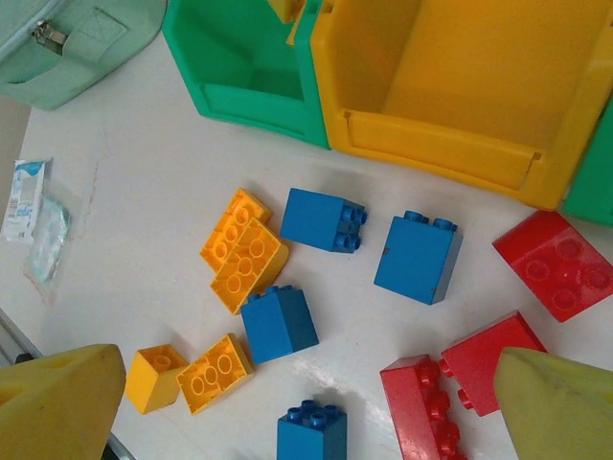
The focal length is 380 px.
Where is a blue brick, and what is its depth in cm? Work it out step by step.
Position in the image: (420, 253)
Edges: (406, 296), (429, 224)
Span in the image = √((429 − 406)² + (296 − 224)²) = 76 px
Physical span ≈ 3.8 cm
Distance = focal length × physical span / span in the image = 380 × 3.8 / 76 = 19.0 cm
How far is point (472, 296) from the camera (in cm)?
20.4
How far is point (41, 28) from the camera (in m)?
0.331
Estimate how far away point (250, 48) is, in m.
0.289
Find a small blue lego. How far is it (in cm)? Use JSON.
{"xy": [311, 433], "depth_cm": 21.2}
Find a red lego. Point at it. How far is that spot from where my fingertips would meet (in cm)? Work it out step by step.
Where the fingertips would meet: at (310, 364), depth ≈ 9.4 cm
Red lego: at (560, 267), depth ≈ 16.9 cm
Forward = object depth − fingertip depth = 16.9 − 9.4 = 7.5 cm
Right of the fingertips ≈ 11.5 cm
Down from the fingertips ≈ -1.7 cm
Straight-line distance = √(forward² + right² + down²) = √(7.5² + 11.5² + (-1.7)²) = 13.8 cm
